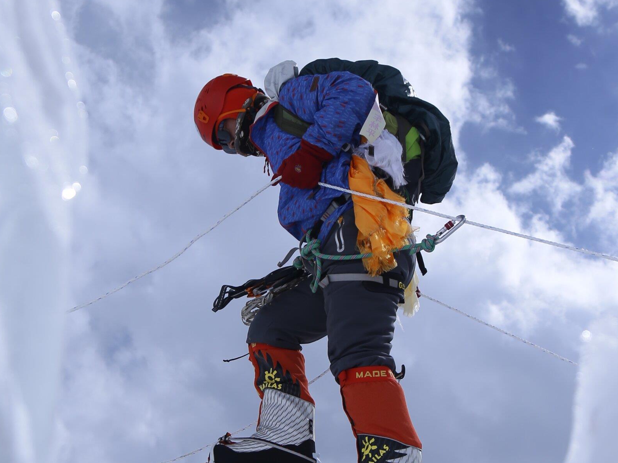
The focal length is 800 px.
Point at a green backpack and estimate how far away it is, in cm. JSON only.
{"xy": [400, 124], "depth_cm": 293.3}
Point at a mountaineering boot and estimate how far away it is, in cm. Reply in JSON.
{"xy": [376, 461], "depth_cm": 253.6}
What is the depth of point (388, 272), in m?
2.698
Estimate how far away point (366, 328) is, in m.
2.644
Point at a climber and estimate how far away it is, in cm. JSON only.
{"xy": [343, 297], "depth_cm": 271.3}
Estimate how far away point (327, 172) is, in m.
2.897
